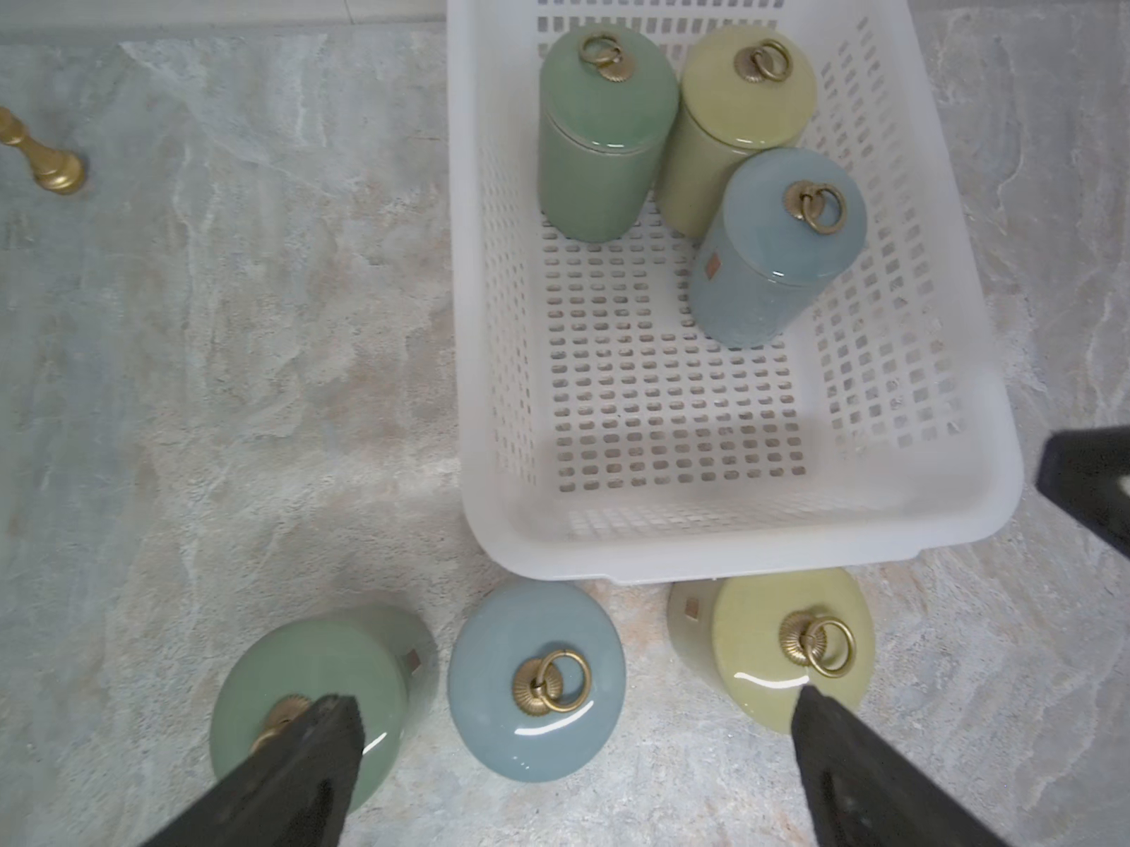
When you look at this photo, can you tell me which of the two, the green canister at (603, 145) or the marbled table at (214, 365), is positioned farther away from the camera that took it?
For the green canister at (603, 145) versus the marbled table at (214, 365), the deeper object is the marbled table.
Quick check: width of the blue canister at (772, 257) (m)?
The blue canister at (772, 257) has a width of 0.072 metres.
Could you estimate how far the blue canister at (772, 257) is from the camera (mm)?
The blue canister at (772, 257) sits 253 millimetres from the camera.
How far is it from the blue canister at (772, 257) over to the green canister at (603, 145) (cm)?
The distance separating the blue canister at (772, 257) and the green canister at (603, 145) is roughly 10.9 centimetres.
